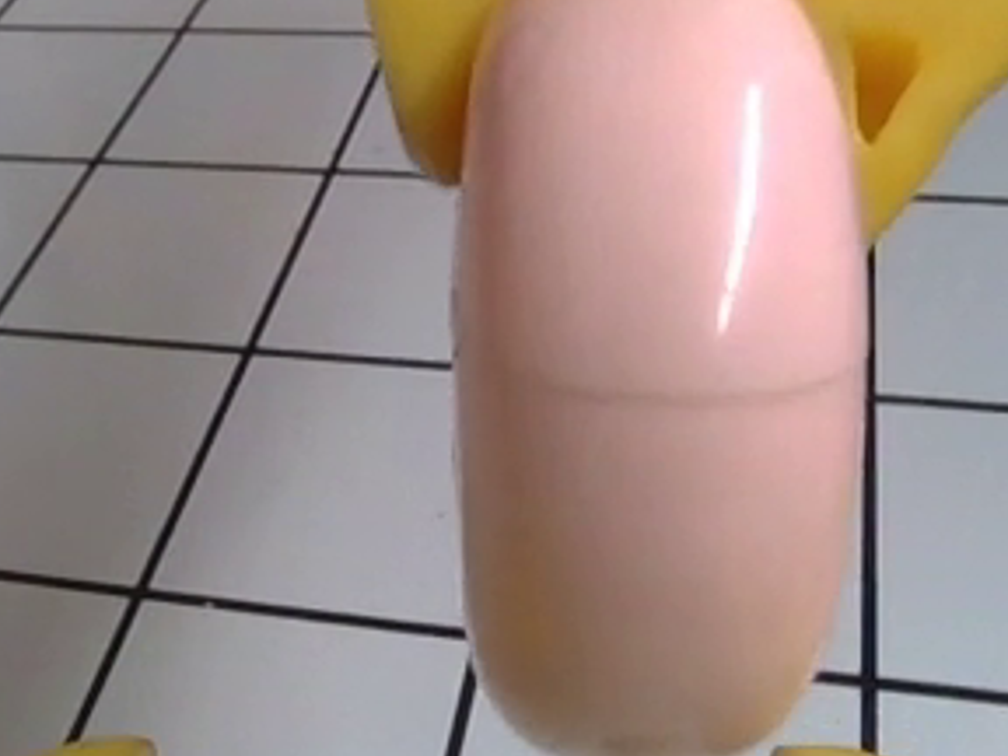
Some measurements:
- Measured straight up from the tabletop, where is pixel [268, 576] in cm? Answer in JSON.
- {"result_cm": 0.0}
